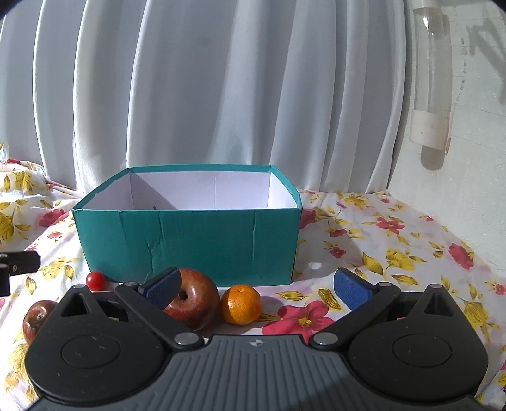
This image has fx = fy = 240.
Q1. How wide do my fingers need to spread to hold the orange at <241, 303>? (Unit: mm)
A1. 41 mm

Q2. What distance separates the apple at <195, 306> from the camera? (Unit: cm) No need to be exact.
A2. 21 cm

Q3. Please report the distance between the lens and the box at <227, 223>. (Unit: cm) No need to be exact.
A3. 25 cm

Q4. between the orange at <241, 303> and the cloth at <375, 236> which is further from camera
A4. The cloth

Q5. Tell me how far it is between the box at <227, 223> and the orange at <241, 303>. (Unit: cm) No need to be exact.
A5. 9 cm

